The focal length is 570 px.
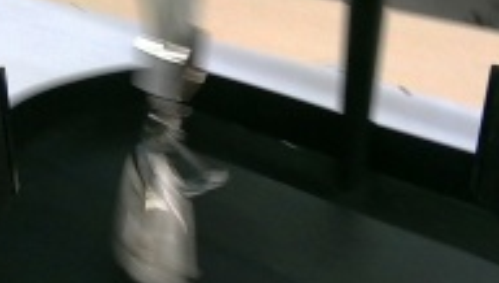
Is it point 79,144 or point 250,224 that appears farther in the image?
point 79,144

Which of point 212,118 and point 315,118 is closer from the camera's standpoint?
point 315,118

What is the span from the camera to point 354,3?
160 millimetres

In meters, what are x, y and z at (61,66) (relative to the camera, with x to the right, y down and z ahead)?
(-0.105, -0.042, 0.304)

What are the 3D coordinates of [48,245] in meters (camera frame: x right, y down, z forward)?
(-0.083, 0.043, 0.231)

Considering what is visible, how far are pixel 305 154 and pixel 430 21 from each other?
0.461 ft

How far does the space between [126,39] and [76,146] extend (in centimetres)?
8.1

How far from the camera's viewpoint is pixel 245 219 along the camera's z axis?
0.23m

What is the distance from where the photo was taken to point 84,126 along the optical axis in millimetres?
263

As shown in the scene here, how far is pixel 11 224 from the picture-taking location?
0.24m

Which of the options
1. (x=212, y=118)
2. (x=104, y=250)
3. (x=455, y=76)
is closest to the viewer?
(x=104, y=250)

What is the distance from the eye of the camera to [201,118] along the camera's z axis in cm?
25.8

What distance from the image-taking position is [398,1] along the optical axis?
140.9cm

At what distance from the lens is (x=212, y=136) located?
25.7 cm

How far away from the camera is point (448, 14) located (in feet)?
4.47

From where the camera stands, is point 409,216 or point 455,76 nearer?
point 409,216

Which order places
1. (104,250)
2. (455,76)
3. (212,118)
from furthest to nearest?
(455,76) → (212,118) → (104,250)

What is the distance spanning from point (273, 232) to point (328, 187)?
3.0 cm

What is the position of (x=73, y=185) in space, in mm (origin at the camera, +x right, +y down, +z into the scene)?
(-78, 20, 249)

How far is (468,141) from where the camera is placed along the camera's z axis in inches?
9.77

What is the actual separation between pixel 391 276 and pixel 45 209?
142 millimetres

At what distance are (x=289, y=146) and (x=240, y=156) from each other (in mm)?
22
